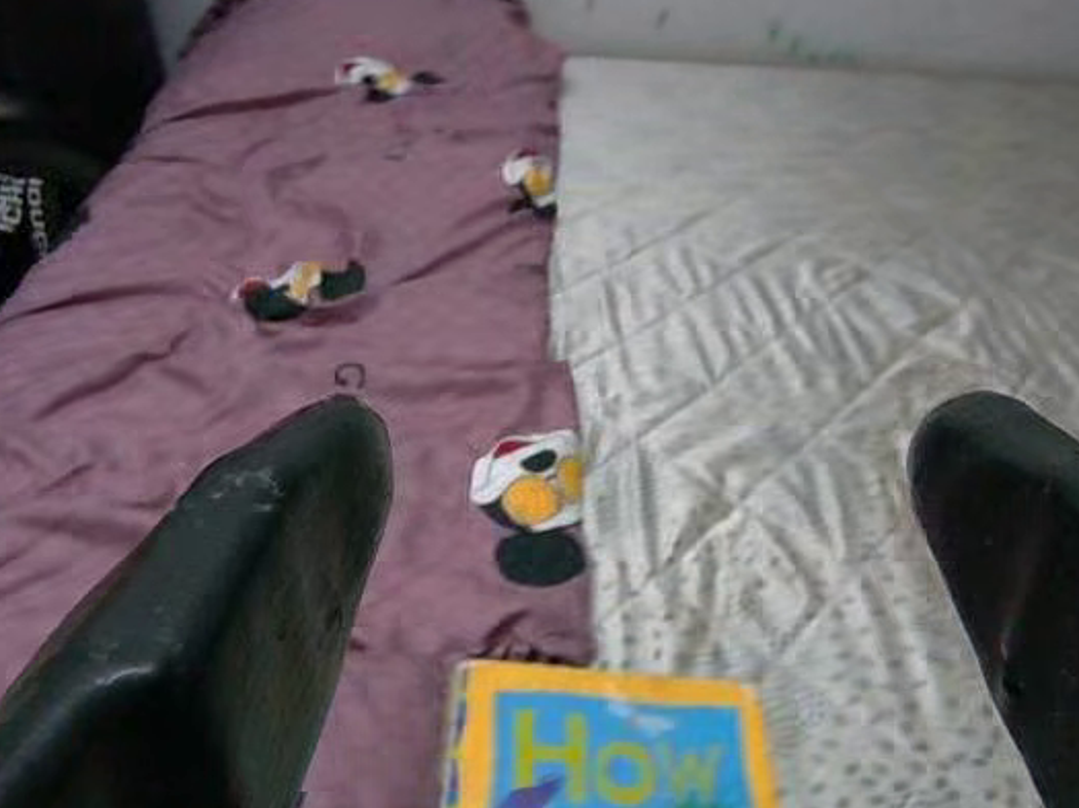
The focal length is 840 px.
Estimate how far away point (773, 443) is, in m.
0.621
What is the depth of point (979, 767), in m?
0.430
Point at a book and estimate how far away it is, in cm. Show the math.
Pixel: (611, 800)
Opposite edges: (447, 775), (771, 775)
Size in the image = 771 - 447 = 324 px
True size ~ 15.8 cm
Distance = focal length * true size / size in the image = 840 * 15.8 / 324 = 41.0 cm
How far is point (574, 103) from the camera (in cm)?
112.4
